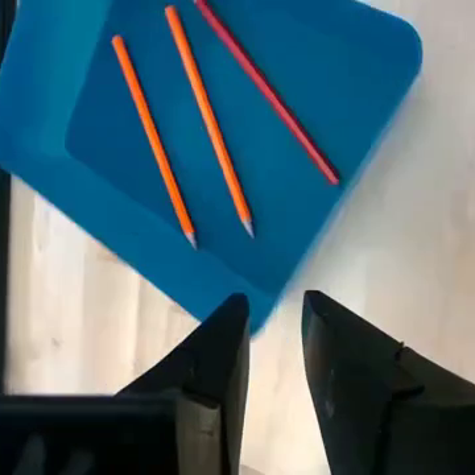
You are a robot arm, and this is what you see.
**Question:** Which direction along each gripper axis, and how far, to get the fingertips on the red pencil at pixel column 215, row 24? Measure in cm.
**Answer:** 1.9 centimeters left, 9.6 centimeters up, 23.2 centimeters forward

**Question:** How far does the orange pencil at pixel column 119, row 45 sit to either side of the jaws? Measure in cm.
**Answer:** 9.4 centimeters left

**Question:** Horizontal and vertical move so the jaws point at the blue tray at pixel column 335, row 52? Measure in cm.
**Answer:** 5.7 centimeters right, 7.6 centimeters up

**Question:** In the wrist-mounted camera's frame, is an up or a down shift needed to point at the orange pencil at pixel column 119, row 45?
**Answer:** Up

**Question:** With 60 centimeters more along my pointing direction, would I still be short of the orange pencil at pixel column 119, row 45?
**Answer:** Nope

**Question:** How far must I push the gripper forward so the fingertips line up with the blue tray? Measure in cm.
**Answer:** 19.4 centimeters

